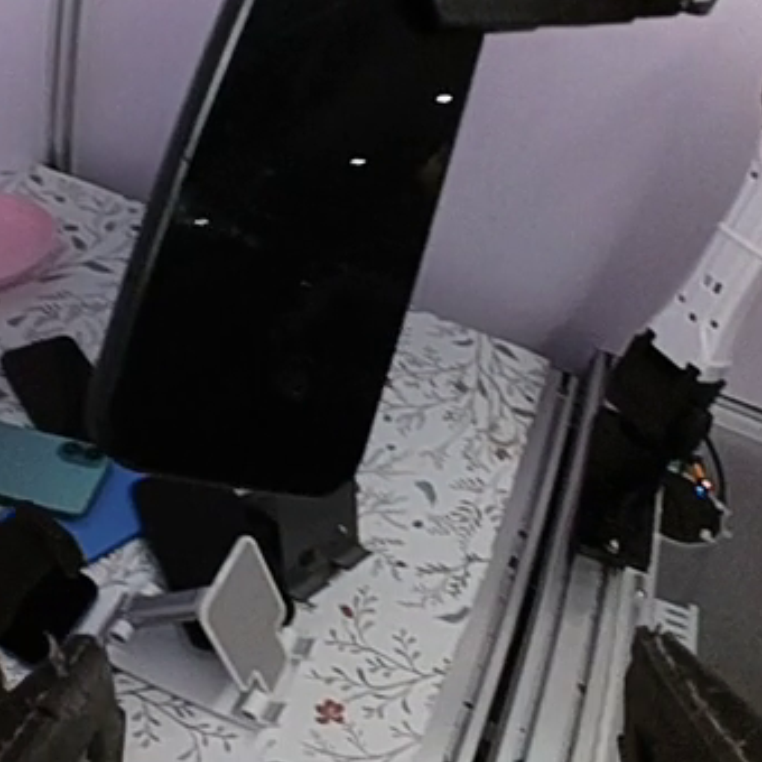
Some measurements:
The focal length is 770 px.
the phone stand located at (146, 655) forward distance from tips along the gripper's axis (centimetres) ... 21.5
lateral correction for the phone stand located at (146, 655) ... left
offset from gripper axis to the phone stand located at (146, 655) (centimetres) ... left by 13.3 and down by 28.6
